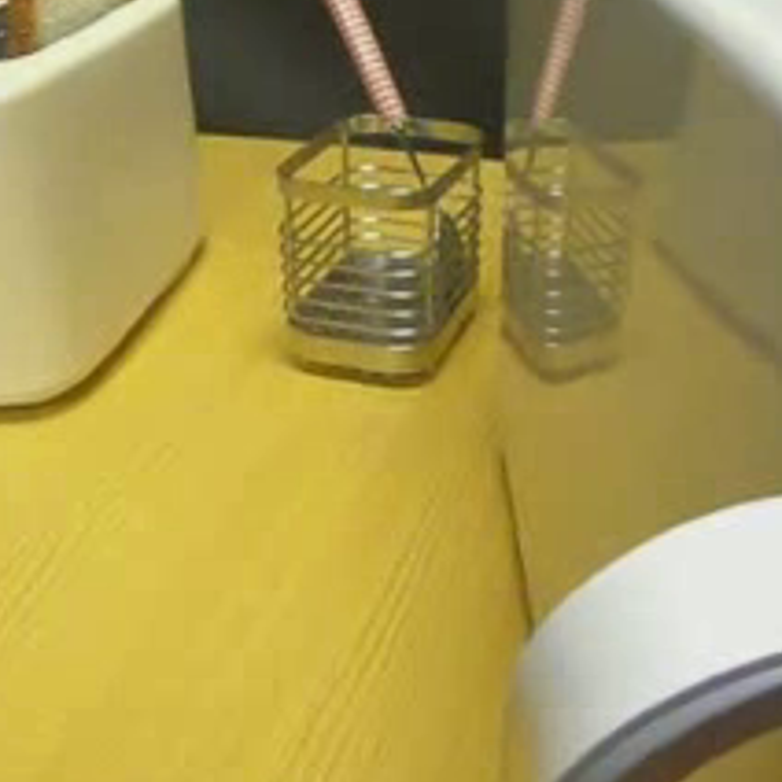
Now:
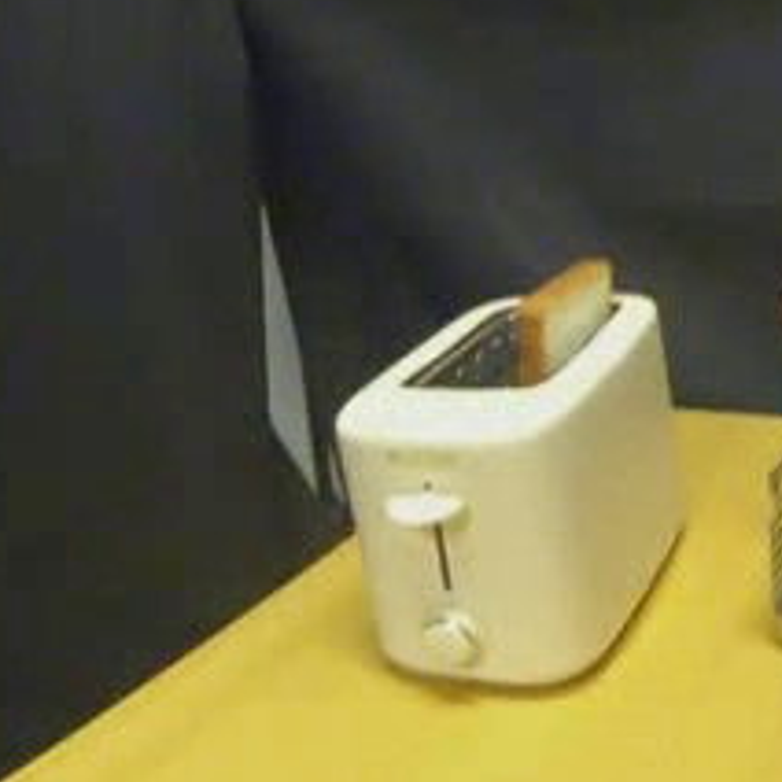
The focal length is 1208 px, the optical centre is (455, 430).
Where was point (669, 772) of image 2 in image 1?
[156, 508]
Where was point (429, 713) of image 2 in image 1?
out of view
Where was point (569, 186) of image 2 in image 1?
out of view
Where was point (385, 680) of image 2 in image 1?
out of view
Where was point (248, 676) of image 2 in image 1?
out of view
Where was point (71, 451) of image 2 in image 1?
out of view
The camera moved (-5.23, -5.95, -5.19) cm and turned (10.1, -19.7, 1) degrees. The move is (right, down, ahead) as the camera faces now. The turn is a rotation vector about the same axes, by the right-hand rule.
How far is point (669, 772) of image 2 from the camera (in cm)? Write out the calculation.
Same point in image 1: (156, 508)
Lens distortion: too large to triangulate
Depth by eye: about 50.4 cm
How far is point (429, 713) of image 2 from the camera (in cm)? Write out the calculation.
Same point in image 1: out of view, so can't triangulate
Depth by eye: about 58.0 cm
